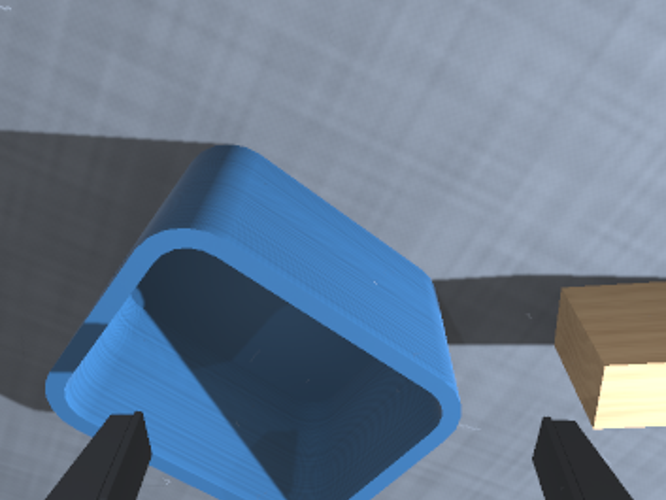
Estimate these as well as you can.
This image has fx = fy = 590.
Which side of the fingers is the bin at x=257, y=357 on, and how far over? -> Left by 3.2 cm
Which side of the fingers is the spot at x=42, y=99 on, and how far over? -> Left by 9.1 cm
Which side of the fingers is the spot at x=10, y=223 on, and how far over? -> Left by 11.2 cm
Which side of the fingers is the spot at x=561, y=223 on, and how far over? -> Right by 7.2 cm
